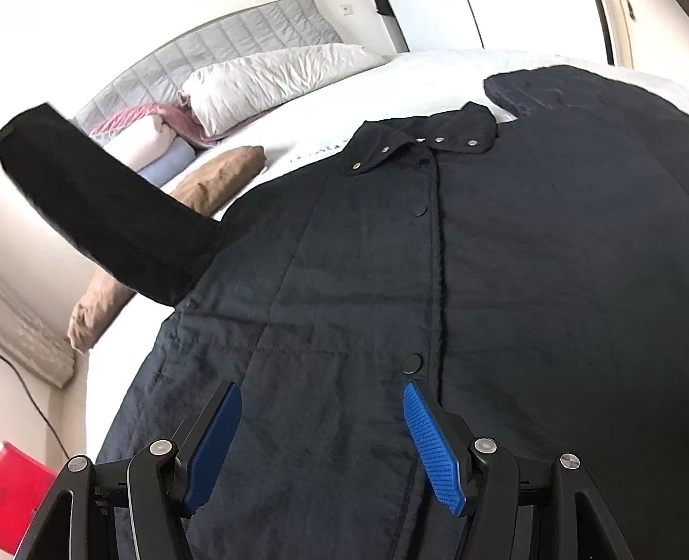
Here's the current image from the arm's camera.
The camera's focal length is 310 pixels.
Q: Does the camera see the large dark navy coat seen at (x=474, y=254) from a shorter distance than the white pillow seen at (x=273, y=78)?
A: yes
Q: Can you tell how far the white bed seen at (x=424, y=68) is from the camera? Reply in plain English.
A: It's roughly 90.5 cm from the lens.
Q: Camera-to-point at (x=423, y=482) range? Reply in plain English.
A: The camera is 13.9 cm from the point at (x=423, y=482).
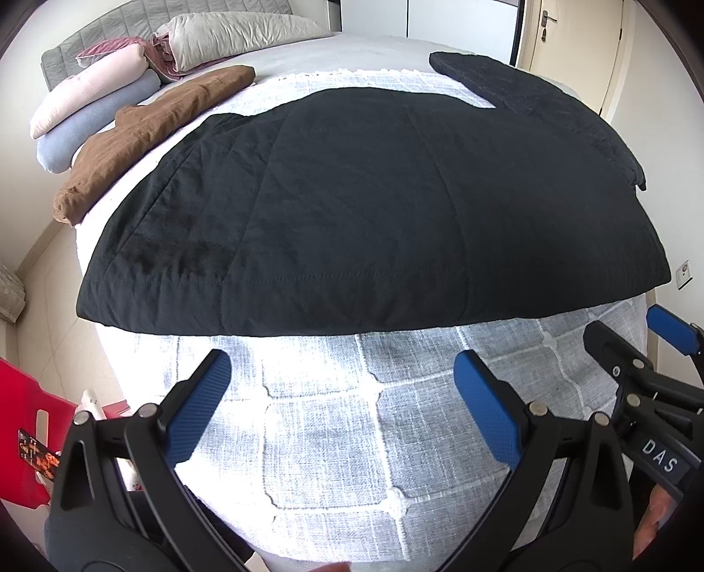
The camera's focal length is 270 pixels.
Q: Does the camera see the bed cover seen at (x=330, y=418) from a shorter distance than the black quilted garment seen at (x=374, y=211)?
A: yes
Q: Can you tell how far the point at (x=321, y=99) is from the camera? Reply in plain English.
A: It's roughly 30.9 cm from the lens.
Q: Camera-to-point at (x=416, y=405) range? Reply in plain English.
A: The camera is 15.0 cm from the point at (x=416, y=405).
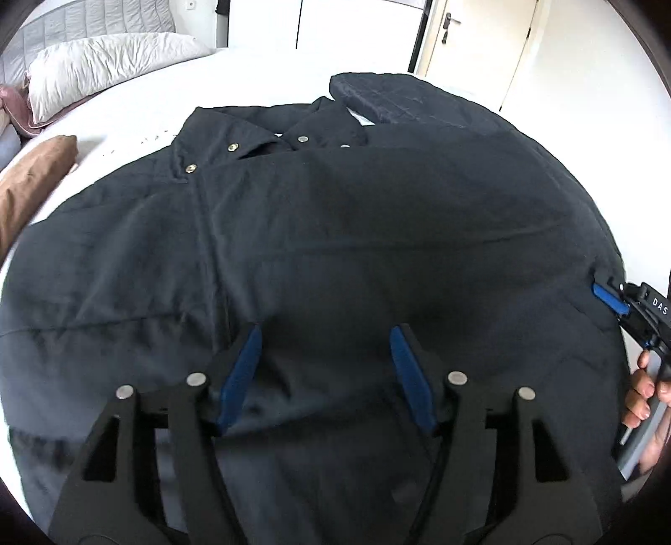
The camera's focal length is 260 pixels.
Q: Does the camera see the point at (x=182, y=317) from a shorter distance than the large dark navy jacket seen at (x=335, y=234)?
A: yes
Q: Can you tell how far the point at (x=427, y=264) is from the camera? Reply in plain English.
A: It's roughly 16.9 cm from the lens.
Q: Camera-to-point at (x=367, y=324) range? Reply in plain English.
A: The camera is 14.1 cm from the point at (x=367, y=324).
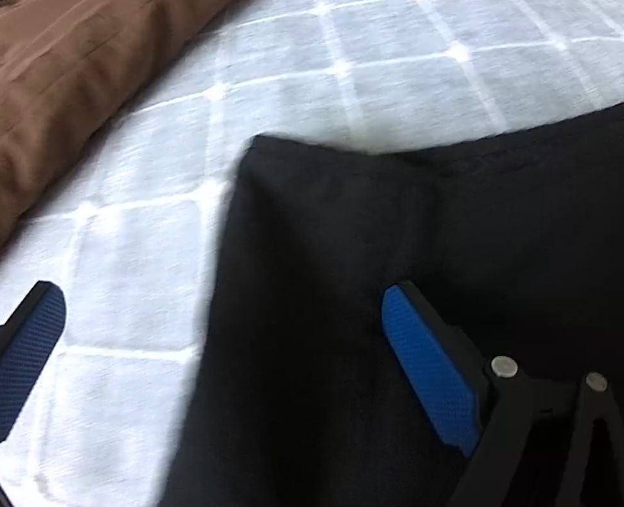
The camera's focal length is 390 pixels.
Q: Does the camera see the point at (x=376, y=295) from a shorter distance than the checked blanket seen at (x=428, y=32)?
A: yes
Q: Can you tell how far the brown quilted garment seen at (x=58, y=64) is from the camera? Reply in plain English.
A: It's roughly 17.4 cm from the lens.
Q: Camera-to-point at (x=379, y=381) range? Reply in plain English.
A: The camera is 11.7 cm from the point at (x=379, y=381).
